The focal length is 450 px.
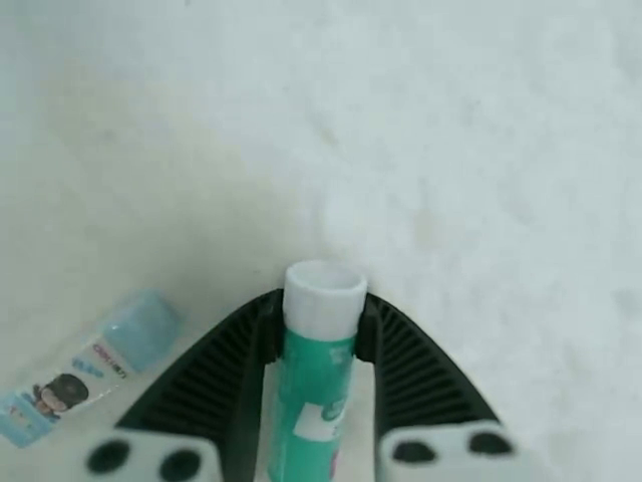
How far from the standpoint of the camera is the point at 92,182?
0.452 ft

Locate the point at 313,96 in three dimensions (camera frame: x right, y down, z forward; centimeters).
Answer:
(-0.5, -4.2, 13.0)

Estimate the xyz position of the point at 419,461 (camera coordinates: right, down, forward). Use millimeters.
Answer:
(15, 37, 77)

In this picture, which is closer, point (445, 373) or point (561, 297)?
point (445, 373)

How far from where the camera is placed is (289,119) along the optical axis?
0.435 ft

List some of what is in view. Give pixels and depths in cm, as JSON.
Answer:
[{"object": "glue stick", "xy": [313, 403], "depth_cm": 12.5}]

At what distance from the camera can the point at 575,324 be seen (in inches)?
6.01

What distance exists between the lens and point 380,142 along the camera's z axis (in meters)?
0.133

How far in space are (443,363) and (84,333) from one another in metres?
0.118

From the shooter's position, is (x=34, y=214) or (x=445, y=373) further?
(x=34, y=214)

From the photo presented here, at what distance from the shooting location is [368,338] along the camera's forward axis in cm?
12.1

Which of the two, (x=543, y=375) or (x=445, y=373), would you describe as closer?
(x=445, y=373)

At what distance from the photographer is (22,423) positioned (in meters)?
0.146

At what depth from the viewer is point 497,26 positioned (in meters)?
0.124

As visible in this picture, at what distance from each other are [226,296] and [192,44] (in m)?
0.077

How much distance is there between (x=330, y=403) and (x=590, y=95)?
115 millimetres

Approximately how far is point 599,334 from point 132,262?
0.156m

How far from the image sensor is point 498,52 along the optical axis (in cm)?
12.6
